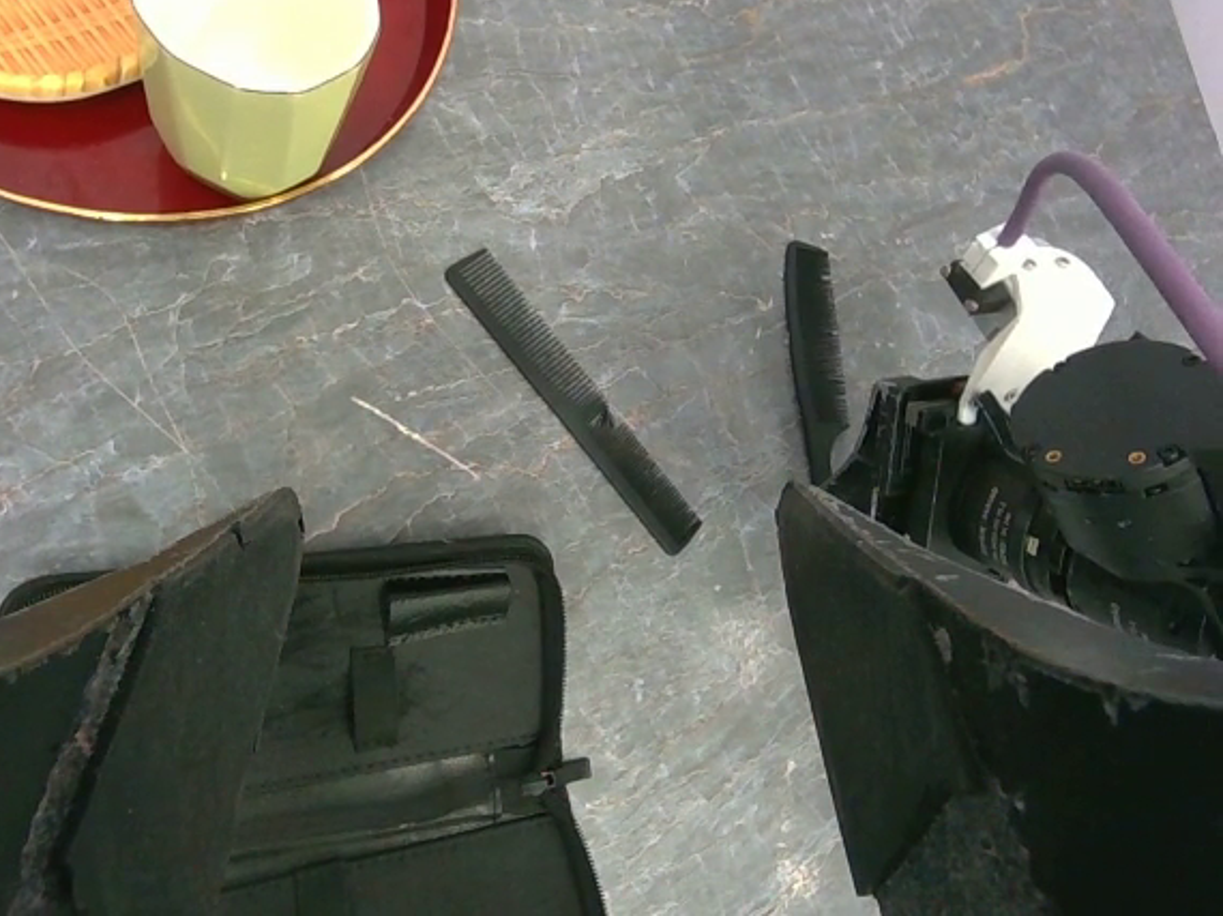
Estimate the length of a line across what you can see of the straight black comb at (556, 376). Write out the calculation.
Real size ≈ 18.4 cm
Edges: (462, 260), (690, 542)
Size in the image = √((690 − 462)² + (542 − 260)²) = 363 px
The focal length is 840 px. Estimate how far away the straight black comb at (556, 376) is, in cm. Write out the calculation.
Depth = focal length × real size ÷ size in the image = 840 × 18.4 ÷ 363 = 42.6 cm
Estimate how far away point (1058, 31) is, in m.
0.663
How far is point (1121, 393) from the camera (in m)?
0.250
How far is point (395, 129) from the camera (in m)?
0.396
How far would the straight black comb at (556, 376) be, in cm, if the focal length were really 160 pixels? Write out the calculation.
Depth = focal length × real size ÷ size in the image = 160 × 18.4 ÷ 363 = 8.1 cm
